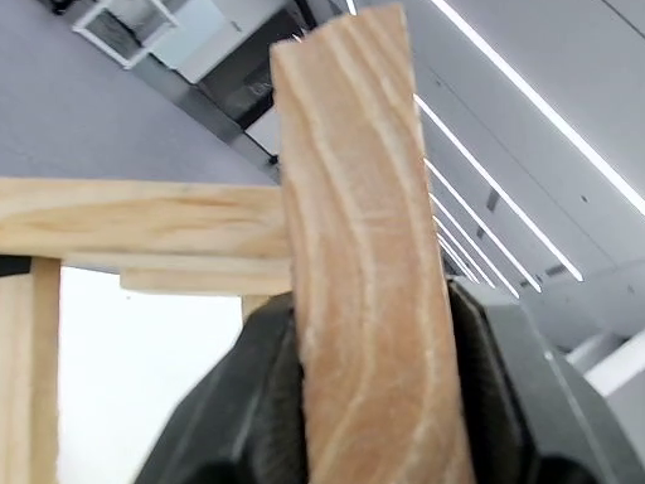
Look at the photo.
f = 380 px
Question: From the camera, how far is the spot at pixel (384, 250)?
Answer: ~0.072 meters

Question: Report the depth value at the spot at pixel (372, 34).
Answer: ~0.087 meters

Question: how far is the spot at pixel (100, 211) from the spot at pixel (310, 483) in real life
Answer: ~0.099 meters

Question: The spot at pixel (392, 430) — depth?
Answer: ~0.060 meters

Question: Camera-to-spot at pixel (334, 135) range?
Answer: ~0.082 meters

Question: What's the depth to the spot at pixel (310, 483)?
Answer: ~0.066 meters

